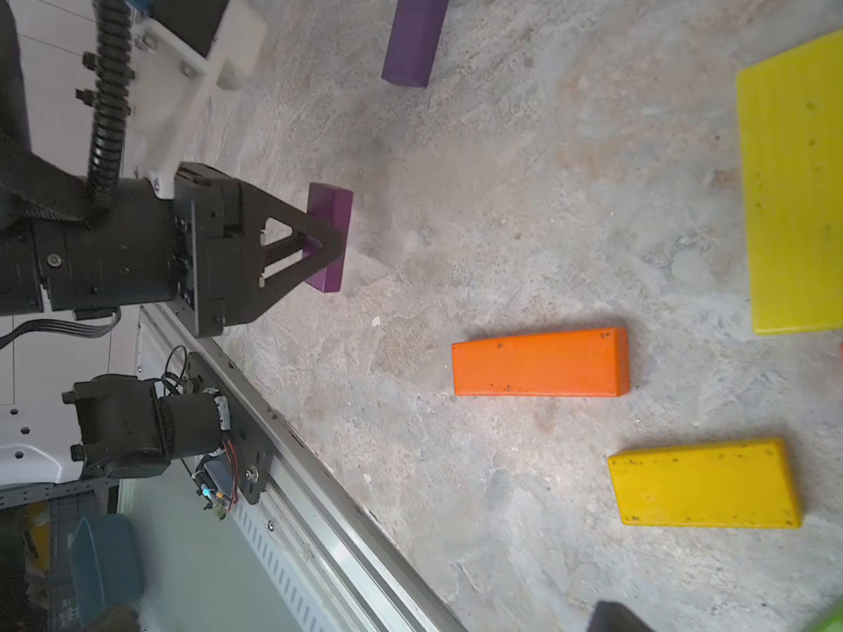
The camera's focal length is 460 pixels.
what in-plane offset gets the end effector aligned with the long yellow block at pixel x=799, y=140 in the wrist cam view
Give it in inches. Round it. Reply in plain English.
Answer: Approximately 6 inches to the right and 3 inches up.
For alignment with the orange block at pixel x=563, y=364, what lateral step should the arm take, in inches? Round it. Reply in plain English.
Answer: 4 inches to the right or so.
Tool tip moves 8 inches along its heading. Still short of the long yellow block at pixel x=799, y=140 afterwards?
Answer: No
